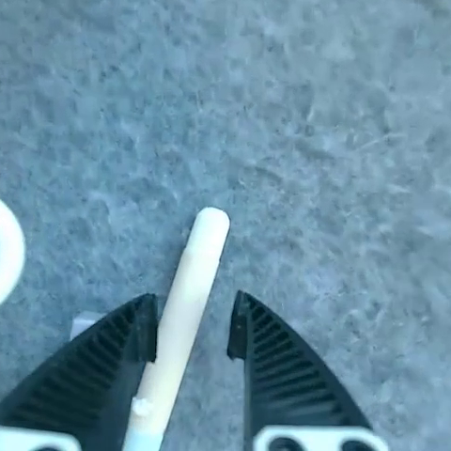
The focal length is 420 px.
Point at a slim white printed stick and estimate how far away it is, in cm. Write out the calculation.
Pixel: (199, 262)
Opposite edges: (159, 326), (195, 337)
Size in the image = sqrt((195 - 159)**2 + (337 - 326)**2) = 38 px
Physical size ~ 1.2 cm
Depth = focal length * physical size / size in the image = 420 * 1.2 / 38 = 13.3 cm
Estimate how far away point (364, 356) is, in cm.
13.5
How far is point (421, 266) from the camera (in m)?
0.137
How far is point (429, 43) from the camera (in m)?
0.144
